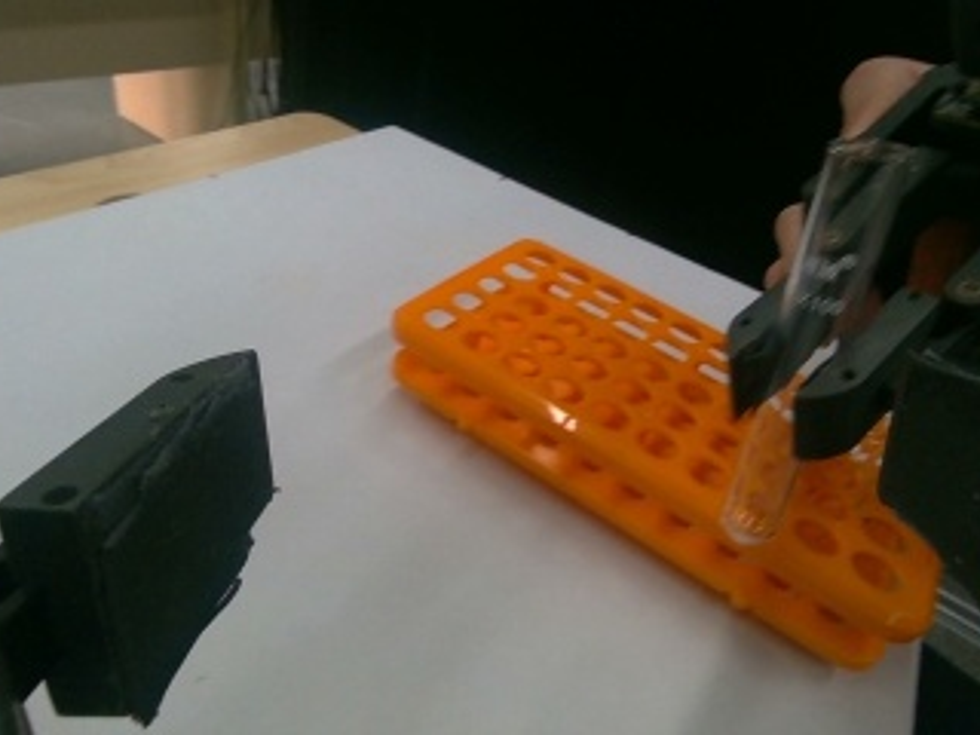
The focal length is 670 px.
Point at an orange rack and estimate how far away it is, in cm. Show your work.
Location: (565, 369)
Endpoints: (427, 291), (936, 592)
Apparent span = √((936 - 427)² + (592 - 291)²) = 591 px
Actual span ≈ 24.1 cm
Distance = focal length × actual span / apparent span = 670 × 24.1 / 591 = 27.3 cm
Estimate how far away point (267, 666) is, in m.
0.219
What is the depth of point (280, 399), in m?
0.316
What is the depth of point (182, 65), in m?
1.616
